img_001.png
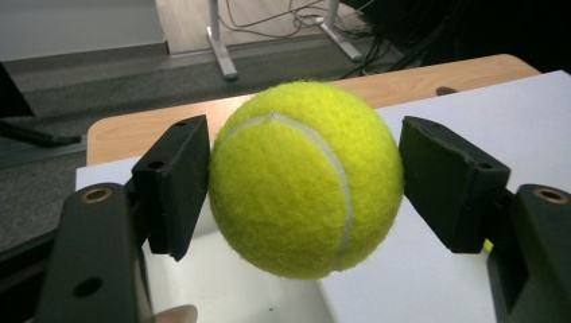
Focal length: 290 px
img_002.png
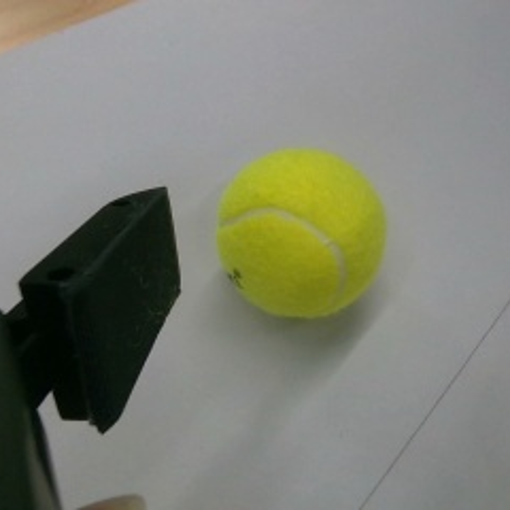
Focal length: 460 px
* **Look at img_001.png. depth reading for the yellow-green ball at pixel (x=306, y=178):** 83mm
